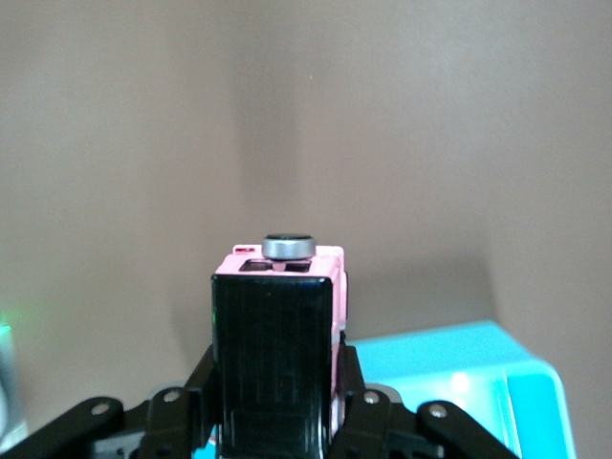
**Please identify which of the pink jeep toy at pixel (287,277) and the spot at pixel (124,250) is nearest the camera.**
The pink jeep toy at pixel (287,277)

**What's the z-distance of the spot at pixel (293,185) from the camera?**
35.3cm

**Range to the spot at pixel (240,126)?**
35.3cm

**distance from camera to the spot at pixel (185,183)?**
37.0cm

**So how far is the spot at pixel (76,90) from the pink jeep toy at pixel (287,277)?**
37.2cm

